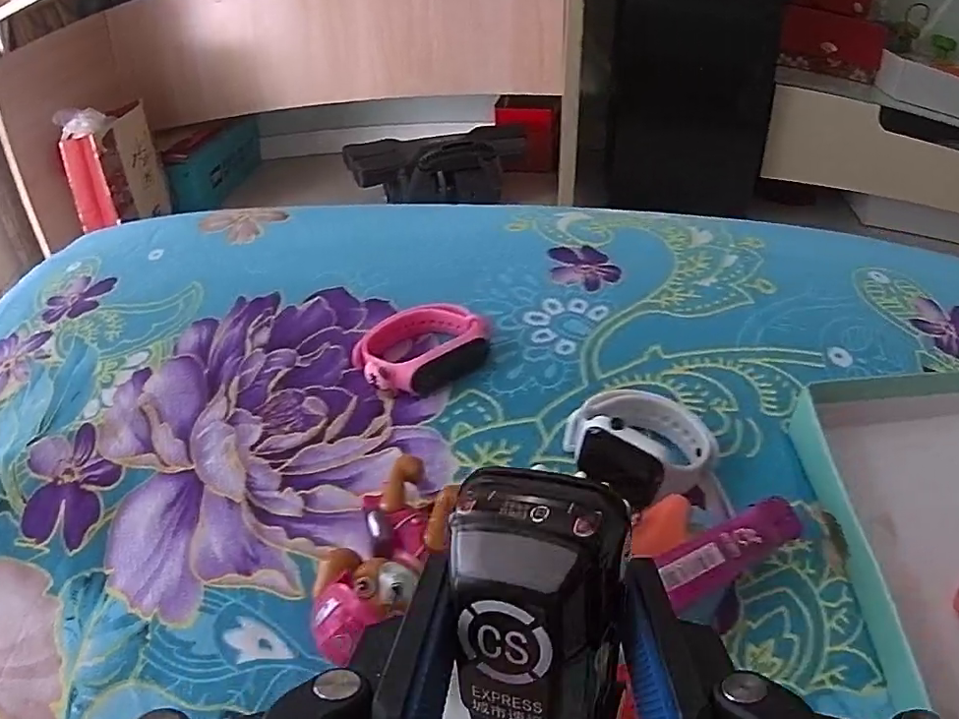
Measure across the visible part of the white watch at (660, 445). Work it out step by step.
Physical size ≈ 6.1 cm
Edge pixels: (577, 410), (712, 467)
Apparent size = √((712 − 577)² + (467 − 410)²) = 147 px
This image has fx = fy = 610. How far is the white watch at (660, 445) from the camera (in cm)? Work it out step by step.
Distance from the camera = focal length × physical size / apparent size = 610 × 6.1 / 147 = 25.3 cm
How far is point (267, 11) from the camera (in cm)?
108.0
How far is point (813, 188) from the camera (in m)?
1.35
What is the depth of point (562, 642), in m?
0.10
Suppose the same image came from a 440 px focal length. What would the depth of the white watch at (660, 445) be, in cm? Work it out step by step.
Distance from the camera = focal length × physical size / apparent size = 440 × 6.1 / 147 = 18.3 cm
